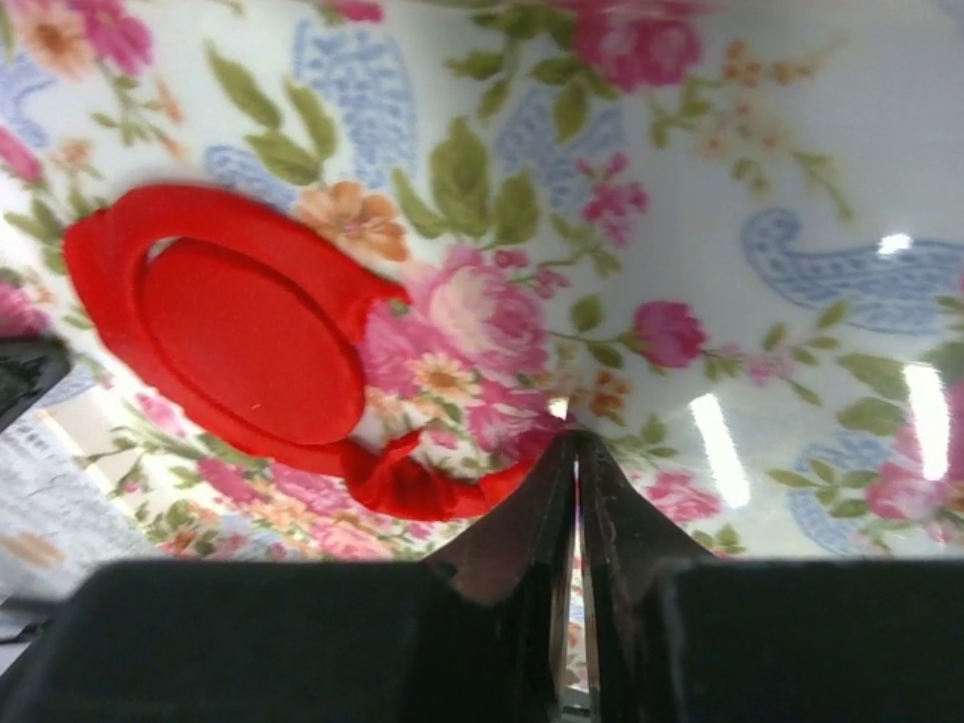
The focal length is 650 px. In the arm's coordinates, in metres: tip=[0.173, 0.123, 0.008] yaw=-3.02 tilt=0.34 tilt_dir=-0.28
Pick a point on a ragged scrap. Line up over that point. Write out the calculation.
Ragged scrap: at (408, 485)
Where the gripper would land: (580, 439)
Gap right in the image: about -0.048 m
Gap up in the image: about -0.031 m
Image right, in the arm's axes = (cos(yaw), sin(yaw)) = (cos(-3.02), sin(-3.02)) = (-0.993, -0.121)
Image up, in the arm's axes = (-sin(yaw), cos(yaw)) = (0.121, -0.993)
Move = gap right * image right + gap up * image up = -0.048 * (-0.993, -0.121) + (-0.031) * (0.121, -0.993) = (0.044, 0.037) m
New position = tip + move = (0.173, 0.123) + (0.044, 0.037) = (0.217, 0.160) m
Length of the move = sqrt(0.044^2 + 0.037^2) = 0.057 m
Already lined up (within 0.02 m)? 0.057 >= 0.02, so no
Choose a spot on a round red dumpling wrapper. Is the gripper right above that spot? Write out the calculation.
Round red dumpling wrapper: at (252, 339)
Where the gripper would land: (580, 439)
Gap right in the image: about -0.083 m
Gap up in the image: about 0.013 m
Image right, in the arm's axes = (cos(yaw), sin(yaw)) = (cos(-3.02), sin(-3.02)) = (-0.993, -0.121)
Image up, in the arm's axes = (-sin(yaw), cos(yaw)) = (0.121, -0.993)
Move = gap right * image right + gap up * image up = -0.083 * (-0.993, -0.121) + 0.013 * (0.121, -0.993) = (0.084, -0.003) m
New position = tip + move = (0.173, 0.123) + (0.084, -0.003) = (0.257, 0.120) m
Length of the move = sqrt(0.084^2 + (-0.003)^2) = 0.084 m
Lined up (within 0.02 m)? 0.084 >= 0.02, so no
